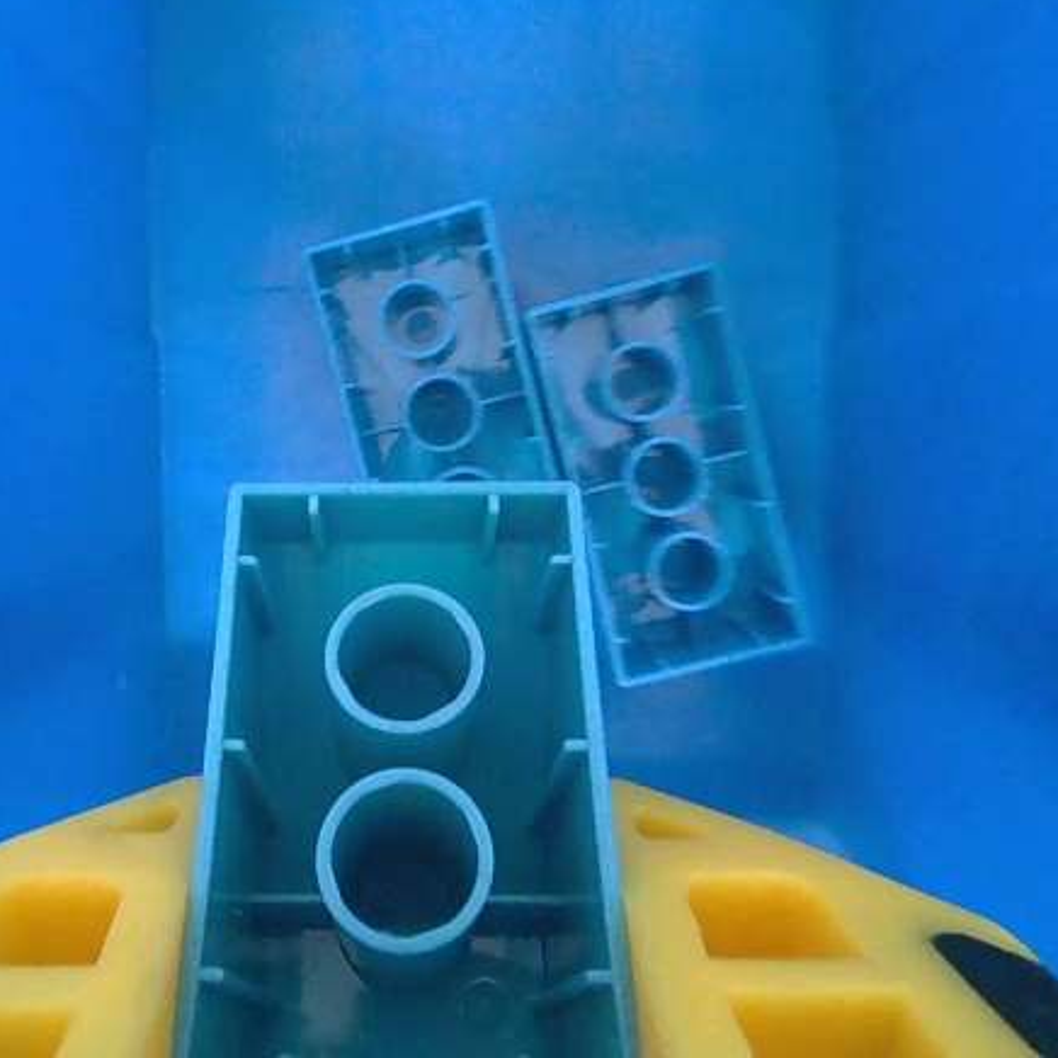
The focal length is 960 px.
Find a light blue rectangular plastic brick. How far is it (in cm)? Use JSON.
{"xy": [408, 886], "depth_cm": 10.8}
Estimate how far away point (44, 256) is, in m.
0.138
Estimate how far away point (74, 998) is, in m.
0.056
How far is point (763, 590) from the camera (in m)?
0.156
